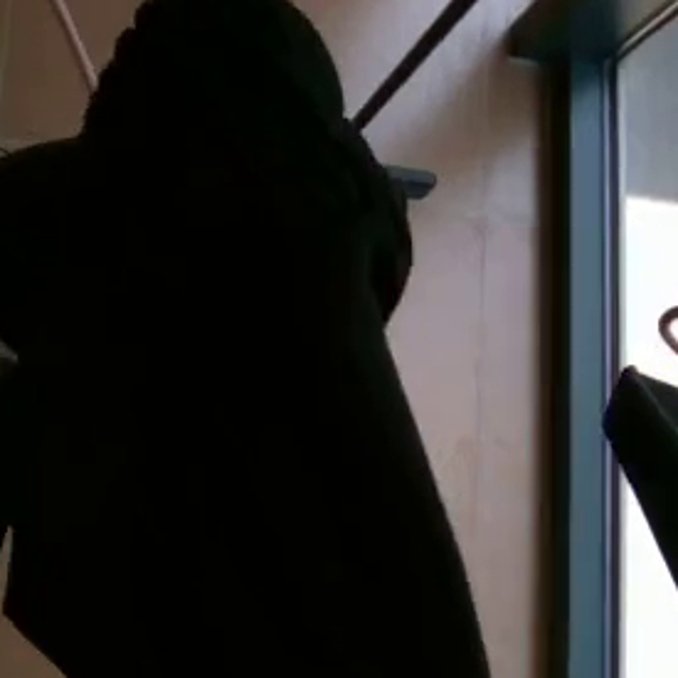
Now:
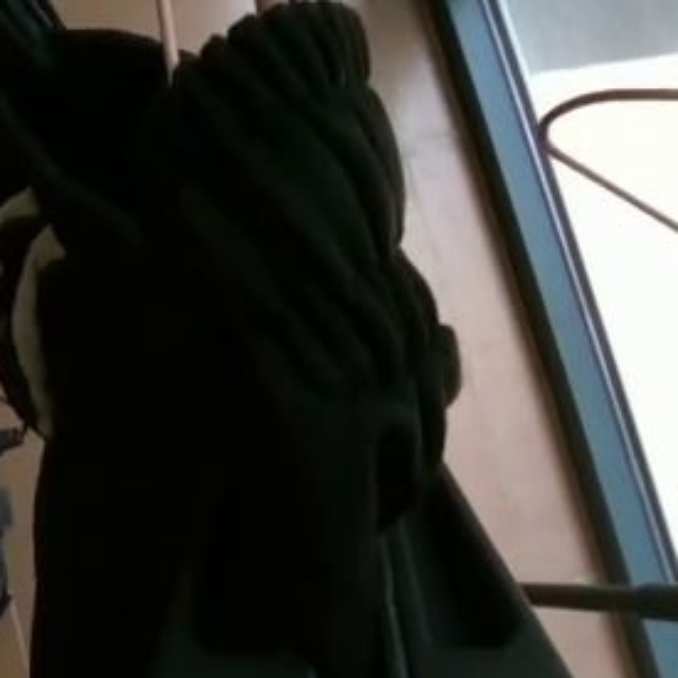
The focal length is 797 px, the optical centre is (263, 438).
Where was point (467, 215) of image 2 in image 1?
[524, 306]
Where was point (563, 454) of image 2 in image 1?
[542, 567]
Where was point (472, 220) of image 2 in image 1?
[527, 313]
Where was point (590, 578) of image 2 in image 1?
out of view
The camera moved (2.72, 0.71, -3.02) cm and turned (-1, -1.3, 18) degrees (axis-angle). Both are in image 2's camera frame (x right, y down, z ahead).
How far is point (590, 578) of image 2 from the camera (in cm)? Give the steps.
In image 1: out of view, so can't triangulate
Estimated depth ≈ 128.5 cm
